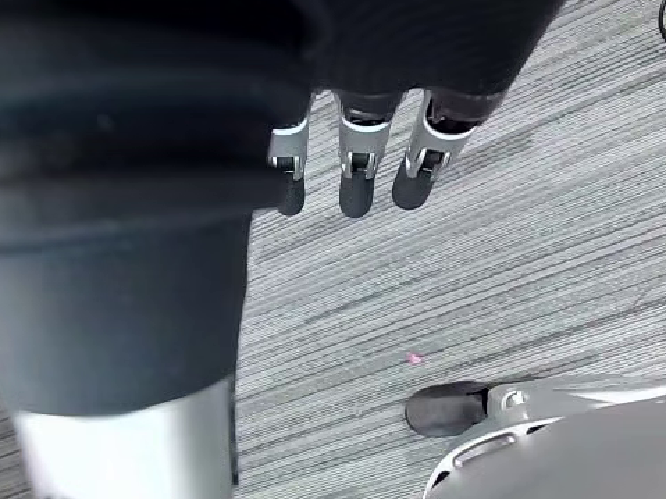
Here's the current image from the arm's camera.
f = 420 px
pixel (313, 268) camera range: 25.5 inches
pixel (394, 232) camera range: 24.9 inches
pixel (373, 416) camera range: 22.7 inches
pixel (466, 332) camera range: 22.8 inches
